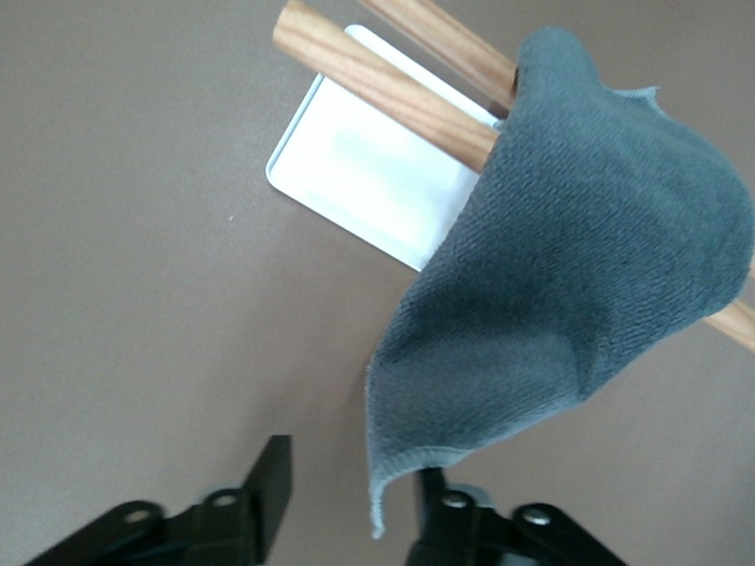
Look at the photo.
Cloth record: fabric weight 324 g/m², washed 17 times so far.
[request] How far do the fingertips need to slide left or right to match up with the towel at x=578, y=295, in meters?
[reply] right by 0.075 m
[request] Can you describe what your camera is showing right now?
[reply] A blue-grey cloth is draped over light wooden bars beside a white, flat object with rounded corners, with two black gripper fingers at the bottom of the view.
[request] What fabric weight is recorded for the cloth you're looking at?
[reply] The cloth's recorded fabric weight is 324 g/m².
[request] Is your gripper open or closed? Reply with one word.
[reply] Open
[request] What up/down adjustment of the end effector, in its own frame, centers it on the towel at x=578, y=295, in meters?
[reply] up by 0.061 m
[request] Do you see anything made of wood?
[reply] Yes, light wooden bars.
